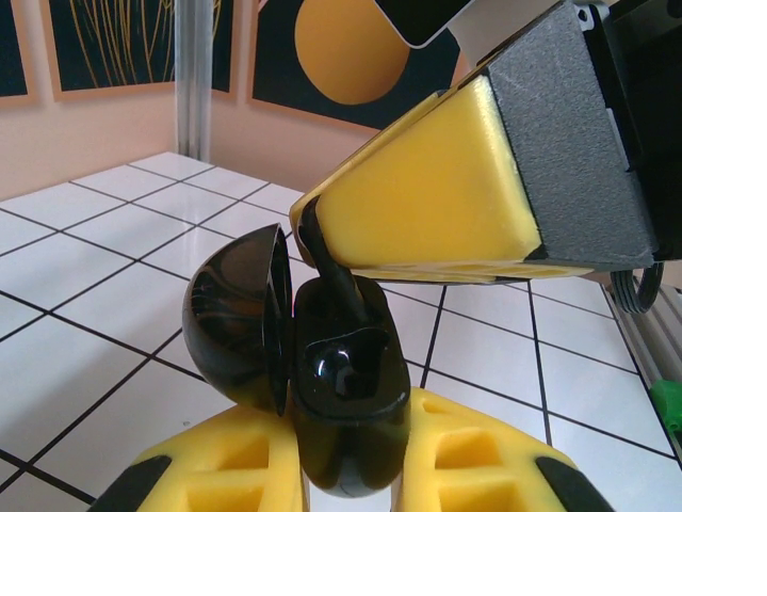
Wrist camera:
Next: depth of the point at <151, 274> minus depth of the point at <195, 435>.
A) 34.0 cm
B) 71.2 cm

A

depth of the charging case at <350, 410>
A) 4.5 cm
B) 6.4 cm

B

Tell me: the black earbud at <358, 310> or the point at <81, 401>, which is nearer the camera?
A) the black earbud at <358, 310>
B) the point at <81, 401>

A

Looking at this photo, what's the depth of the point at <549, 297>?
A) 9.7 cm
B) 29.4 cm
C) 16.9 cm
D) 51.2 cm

D

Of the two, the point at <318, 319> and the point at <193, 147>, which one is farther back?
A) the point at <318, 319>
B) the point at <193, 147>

B

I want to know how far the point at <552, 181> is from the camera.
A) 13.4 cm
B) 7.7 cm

B

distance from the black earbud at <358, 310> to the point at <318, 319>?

0.8 cm.

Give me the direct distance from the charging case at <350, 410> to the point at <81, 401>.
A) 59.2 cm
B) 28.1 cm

B

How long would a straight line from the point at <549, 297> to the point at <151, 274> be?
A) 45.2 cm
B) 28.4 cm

A

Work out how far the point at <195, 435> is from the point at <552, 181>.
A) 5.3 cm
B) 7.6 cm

B

